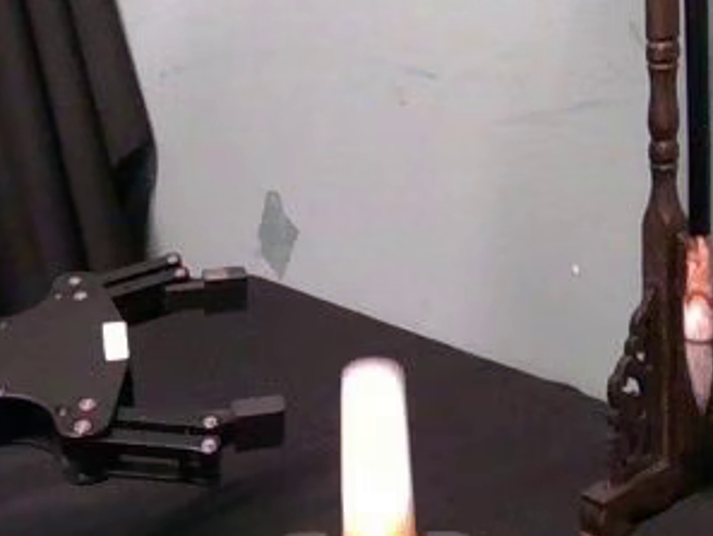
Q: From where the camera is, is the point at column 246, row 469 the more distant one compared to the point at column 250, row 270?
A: No
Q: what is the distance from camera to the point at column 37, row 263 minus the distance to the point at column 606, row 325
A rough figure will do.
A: 41 cm
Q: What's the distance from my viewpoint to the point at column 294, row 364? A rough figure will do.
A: 64 cm
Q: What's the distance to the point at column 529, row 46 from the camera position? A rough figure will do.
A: 52 cm
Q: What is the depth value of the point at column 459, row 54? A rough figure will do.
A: 57 cm
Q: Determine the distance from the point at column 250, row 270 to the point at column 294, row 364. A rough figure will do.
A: 24 cm
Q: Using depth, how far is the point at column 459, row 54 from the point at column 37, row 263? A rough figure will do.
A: 54 cm
